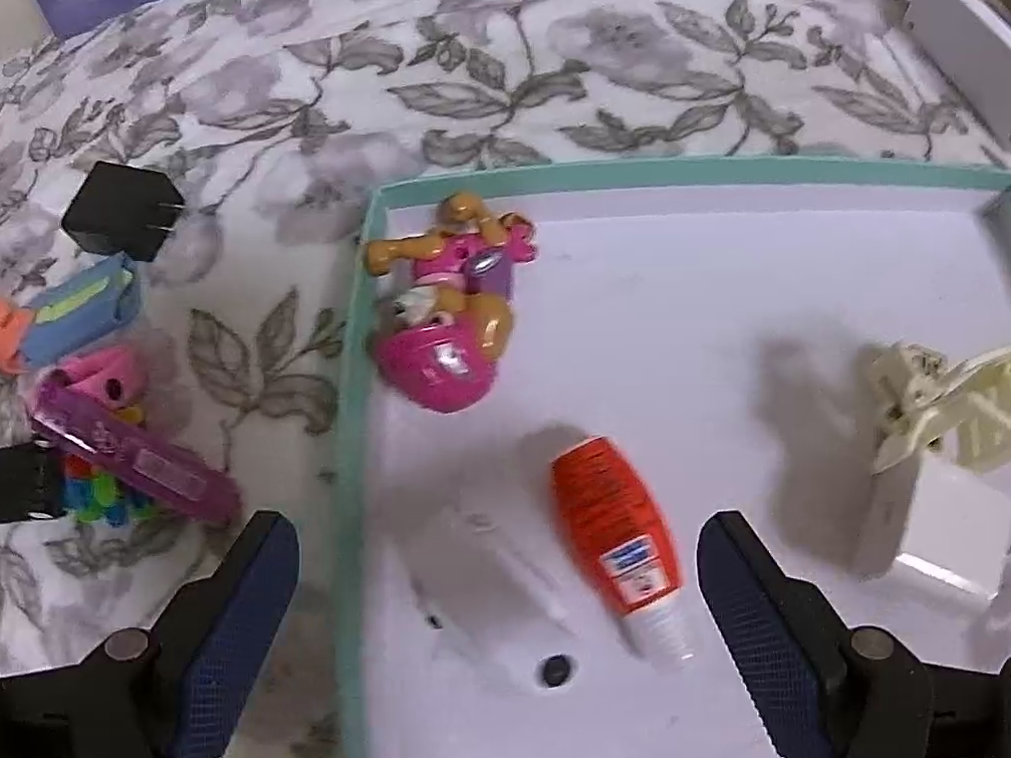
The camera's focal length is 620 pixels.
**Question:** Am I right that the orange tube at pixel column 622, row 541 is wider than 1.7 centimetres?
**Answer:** Yes.

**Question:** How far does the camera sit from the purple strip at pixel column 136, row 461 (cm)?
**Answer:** The depth is 18.7 centimetres.

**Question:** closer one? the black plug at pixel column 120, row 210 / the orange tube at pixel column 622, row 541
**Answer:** The orange tube is the nearer one.

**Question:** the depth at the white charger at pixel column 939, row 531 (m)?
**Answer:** The camera is 0.134 metres from the white charger at pixel column 939, row 531.

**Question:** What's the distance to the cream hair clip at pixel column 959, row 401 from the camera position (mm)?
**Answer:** About 134 millimetres from the camera.

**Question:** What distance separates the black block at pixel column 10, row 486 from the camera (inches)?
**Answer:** Maybe 7.6 inches.

